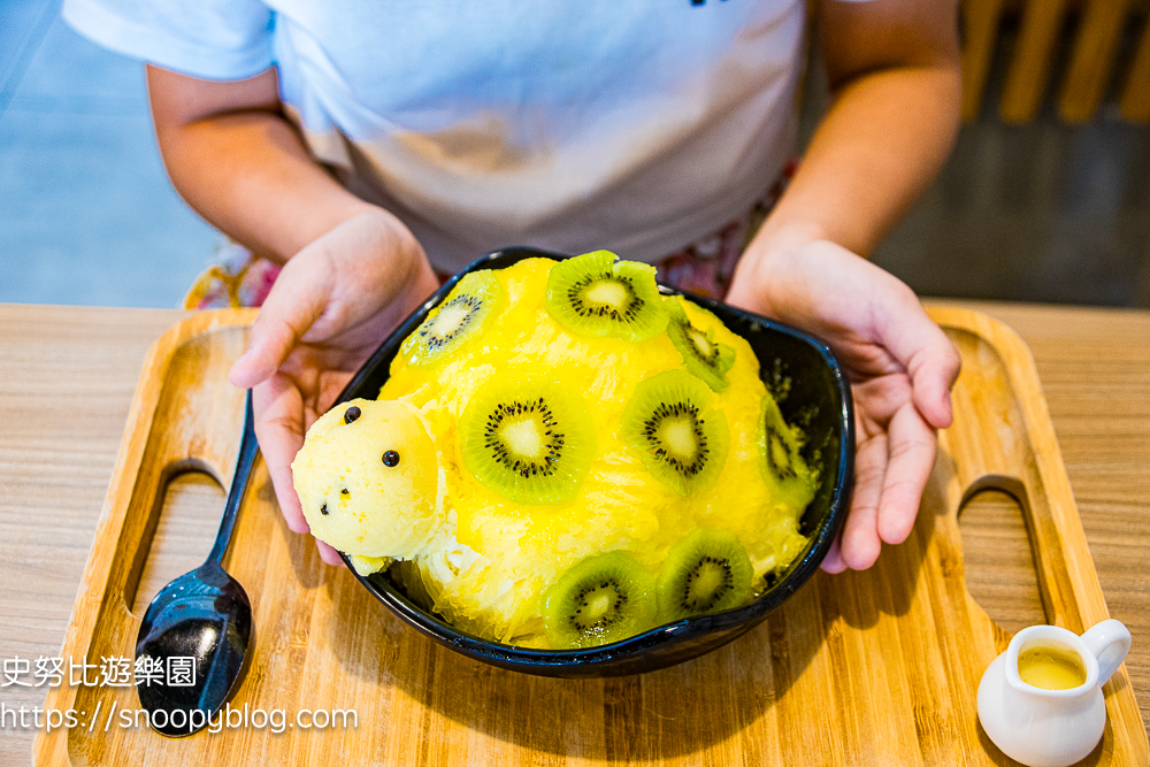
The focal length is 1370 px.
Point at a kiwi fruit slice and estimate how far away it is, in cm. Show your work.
Position in the image: (527, 439)
Endpoints: (469, 401), (582, 476)
Span in the image = √((582 - 469)² + (476 - 401)²) = 136 px
Physical span ≈ 4.8 cm
Depth = focal length × physical span / span in the image = 1370 × 4.8 / 136 = 48.4 cm
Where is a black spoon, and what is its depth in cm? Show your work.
Position in the image: (198, 628)
Endpoints: (167, 735), (250, 390)
Span in the image = √((250 - 167)² + (735 - 390)²) = 355 px
Physical span ≈ 13.7 cm
Depth = focal length × physical span / span in the image = 1370 × 13.7 / 355 = 52.9 cm
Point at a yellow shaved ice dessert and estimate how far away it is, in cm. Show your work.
Position in the image: (564, 458)
Endpoints: (297, 458), (812, 472)
Span in the image = √((812 - 297)² + (472 - 458)²) = 515 px
Physical span ≈ 18.4 cm
Depth = focal length × physical span / span in the image = 1370 × 18.4 / 515 = 48.9 cm
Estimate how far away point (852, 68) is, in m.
0.688
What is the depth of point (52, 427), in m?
0.626
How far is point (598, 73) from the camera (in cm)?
59.1
